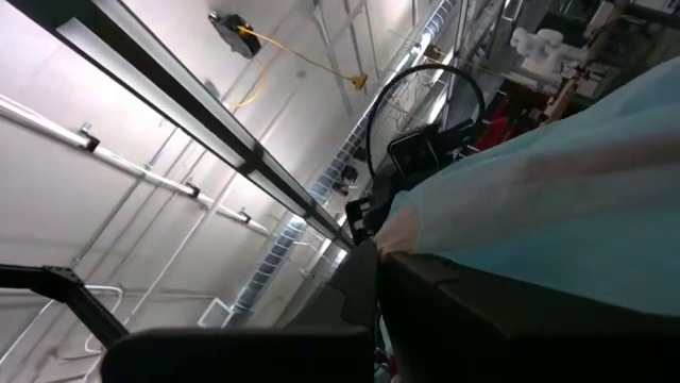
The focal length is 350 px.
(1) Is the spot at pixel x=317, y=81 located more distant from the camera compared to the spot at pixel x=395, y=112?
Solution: no
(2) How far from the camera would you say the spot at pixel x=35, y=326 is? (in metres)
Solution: 2.38 meters
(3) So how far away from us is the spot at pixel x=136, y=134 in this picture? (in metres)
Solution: 2.31 meters
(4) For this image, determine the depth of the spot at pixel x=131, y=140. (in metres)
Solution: 2.29 meters
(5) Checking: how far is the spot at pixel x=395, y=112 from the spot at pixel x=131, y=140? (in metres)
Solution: 3.64 meters
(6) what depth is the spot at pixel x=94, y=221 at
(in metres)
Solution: 2.36 meters
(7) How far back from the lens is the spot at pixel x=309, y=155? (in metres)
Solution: 4.13 meters
